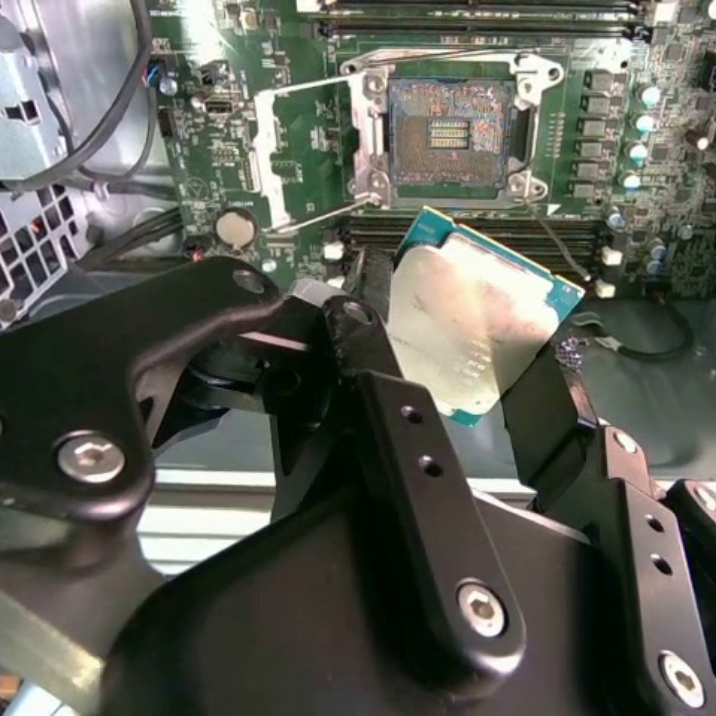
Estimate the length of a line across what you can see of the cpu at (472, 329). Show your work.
True size ≈ 3.9 cm
Endpoints: (390, 284), (531, 361)
Size in the image = √((531 - 390)² + (361 - 284)²) = 161 px
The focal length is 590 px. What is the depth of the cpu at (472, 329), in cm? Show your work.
Depth = focal length × true size / size in the image = 590 × 3.9 / 161 = 14.3 cm
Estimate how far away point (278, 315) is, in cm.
11.1
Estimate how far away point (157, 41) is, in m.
0.27
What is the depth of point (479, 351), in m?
0.14
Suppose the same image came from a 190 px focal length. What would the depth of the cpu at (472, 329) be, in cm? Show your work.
Depth = focal length × true size / size in the image = 190 × 3.9 / 161 = 4.6 cm
